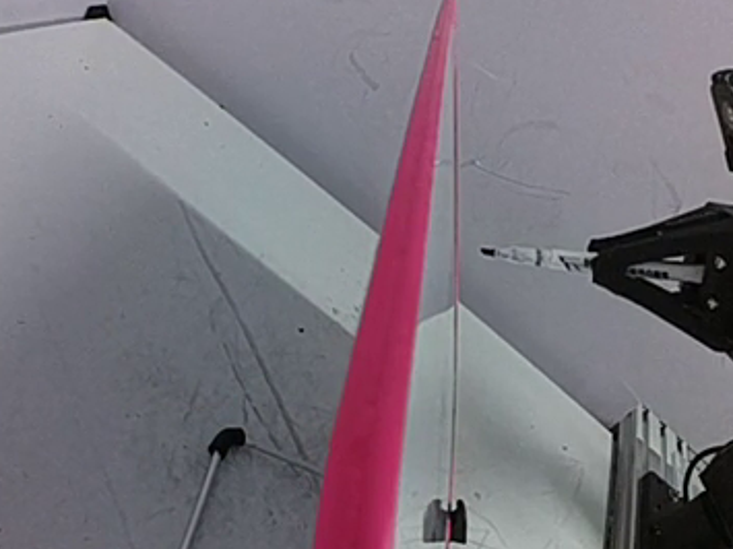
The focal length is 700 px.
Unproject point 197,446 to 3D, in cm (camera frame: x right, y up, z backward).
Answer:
(-9.7, -9.7, -38.4)

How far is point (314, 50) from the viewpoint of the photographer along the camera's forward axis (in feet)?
2.280

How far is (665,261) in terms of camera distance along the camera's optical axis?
340mm

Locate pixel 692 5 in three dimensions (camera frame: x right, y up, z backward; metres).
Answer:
(0.292, 0.248, -0.560)

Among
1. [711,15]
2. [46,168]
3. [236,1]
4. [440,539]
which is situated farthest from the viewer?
[236,1]

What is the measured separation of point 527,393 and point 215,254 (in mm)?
320

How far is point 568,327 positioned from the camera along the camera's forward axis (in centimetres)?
70.3

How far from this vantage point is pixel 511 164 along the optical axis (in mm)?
668

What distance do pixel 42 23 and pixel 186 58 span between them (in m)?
0.168

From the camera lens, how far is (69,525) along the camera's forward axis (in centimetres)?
30.2

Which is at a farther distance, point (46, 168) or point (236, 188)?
point (236, 188)

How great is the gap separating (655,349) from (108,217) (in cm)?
53.7

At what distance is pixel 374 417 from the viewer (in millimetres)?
62

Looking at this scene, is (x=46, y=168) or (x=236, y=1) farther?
(x=236, y=1)

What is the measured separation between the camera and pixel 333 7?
0.673 m

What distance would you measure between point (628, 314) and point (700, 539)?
9.78 inches

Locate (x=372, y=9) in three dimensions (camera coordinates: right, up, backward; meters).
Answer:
(0.005, 0.261, -0.661)

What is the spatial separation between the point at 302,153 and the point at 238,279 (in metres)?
0.256

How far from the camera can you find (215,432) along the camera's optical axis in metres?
0.401

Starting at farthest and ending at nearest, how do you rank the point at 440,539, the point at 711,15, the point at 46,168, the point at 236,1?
1. the point at 236,1
2. the point at 711,15
3. the point at 46,168
4. the point at 440,539

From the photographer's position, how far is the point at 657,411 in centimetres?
70.4

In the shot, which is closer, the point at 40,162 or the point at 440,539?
the point at 440,539

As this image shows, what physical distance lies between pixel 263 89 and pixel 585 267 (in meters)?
0.481
